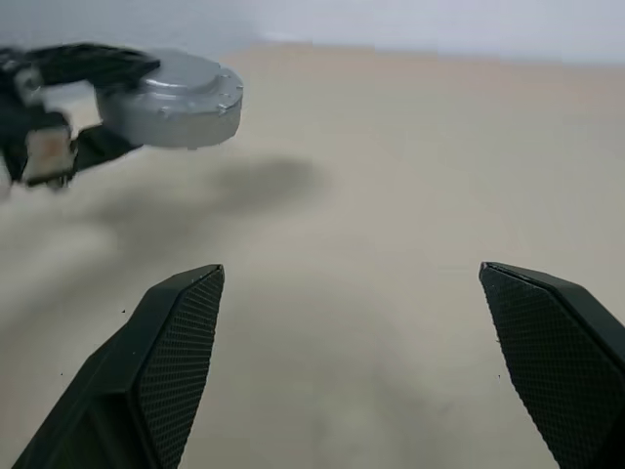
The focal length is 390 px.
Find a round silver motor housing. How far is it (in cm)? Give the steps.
Pixel: (186, 105)
Edges: (97, 92), (241, 105)
Apparent size = sqrt((241 - 97)^2 + (105 - 92)^2) = 145 px
Physical size ≈ 8.1 cm
Depth = focal length * physical size / apparent size = 390 * 8.1 / 145 = 21.8 cm
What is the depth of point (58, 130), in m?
0.184
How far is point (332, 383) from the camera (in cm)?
17.9
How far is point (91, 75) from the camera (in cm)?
19.7
